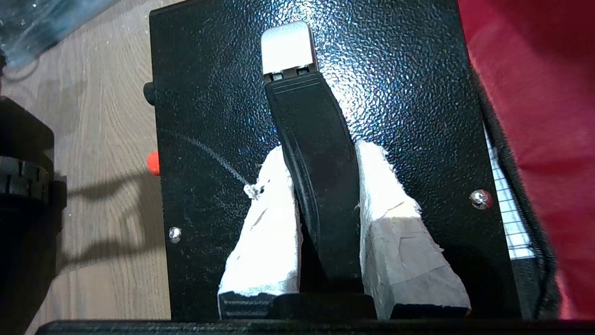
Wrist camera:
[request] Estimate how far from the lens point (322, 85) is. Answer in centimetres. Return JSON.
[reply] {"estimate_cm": 13.0}
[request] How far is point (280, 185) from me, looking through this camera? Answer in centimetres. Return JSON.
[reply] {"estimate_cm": 10.2}
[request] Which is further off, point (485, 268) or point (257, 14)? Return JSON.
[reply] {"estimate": "point (257, 14)"}
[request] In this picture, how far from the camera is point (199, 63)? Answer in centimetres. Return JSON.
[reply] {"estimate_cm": 15.7}
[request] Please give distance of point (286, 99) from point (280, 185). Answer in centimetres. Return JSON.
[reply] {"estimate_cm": 4.2}
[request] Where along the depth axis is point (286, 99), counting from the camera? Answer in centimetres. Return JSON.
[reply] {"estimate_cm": 12.7}
